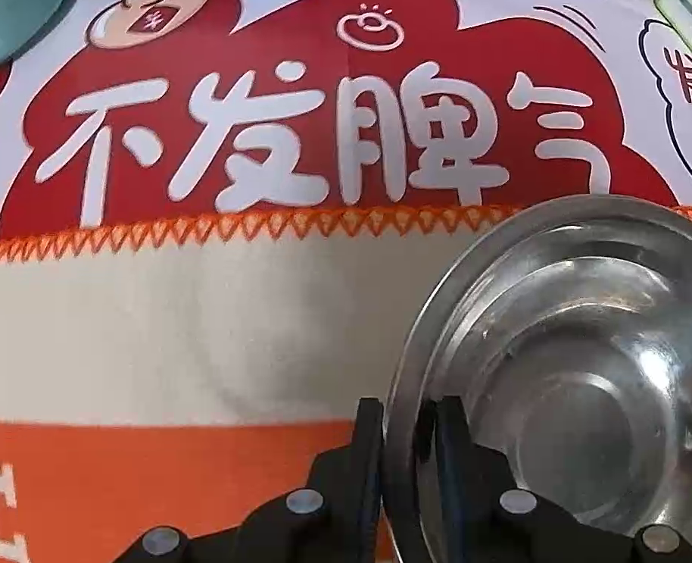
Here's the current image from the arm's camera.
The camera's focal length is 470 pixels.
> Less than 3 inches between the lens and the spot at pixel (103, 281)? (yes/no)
No
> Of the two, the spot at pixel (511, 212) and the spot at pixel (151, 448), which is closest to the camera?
spot at pixel (151, 448)
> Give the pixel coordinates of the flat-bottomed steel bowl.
(602, 389)
